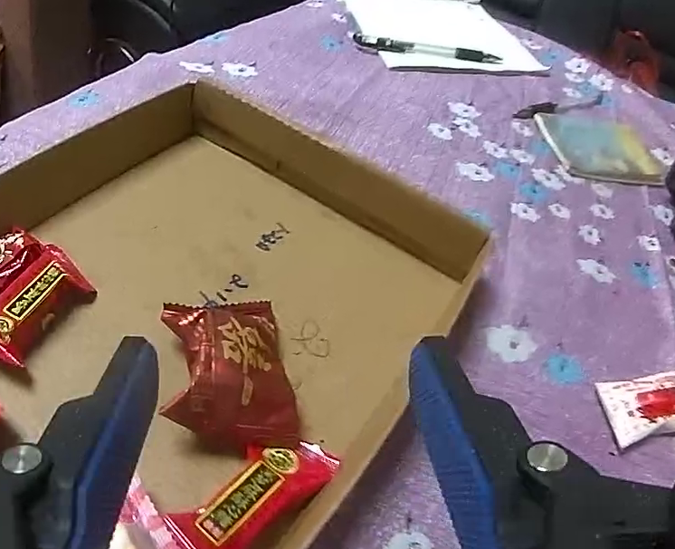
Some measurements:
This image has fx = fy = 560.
Looking at this photo, what's the depth of the spot at <564, 282> in cm? Answer in a sentence.
Answer:
The spot at <564, 282> has a depth from the camera of 30.7cm.
Is the pen at <428, 48> at less than 30cm from the camera? Return a boolean.
Answer:
false
What is the depth value of the spot at <175, 3> in cm? Answer in a sentence.
Answer:
The photo places the spot at <175, 3> at a depth of 109.3cm.
Who's farther from the camera here, the spot at <11, 168> or the spot at <223, 226>? Answer in a sentence.
Answer:
Between the spot at <11, 168> and the spot at <223, 226>, the greater distance from the camera belongs to the spot at <223, 226>.
Tell me the distance from the viewpoint to the spot at <397, 88>. Measure in cm. Answer in a sentence.
Answer:
The range from the camera to the spot at <397, 88> is 44.3cm.
Can you tell if the spot at <521, 73> is more than 100cm away from the camera? Return a boolean.
Answer:
false
How long would a straight line from the spot at <397, 88> to the pen at <428, 48> be in cm? Answer in a sentence.
Answer:
As the crow flies, the spot at <397, 88> to the pen at <428, 48> is 8.8cm.
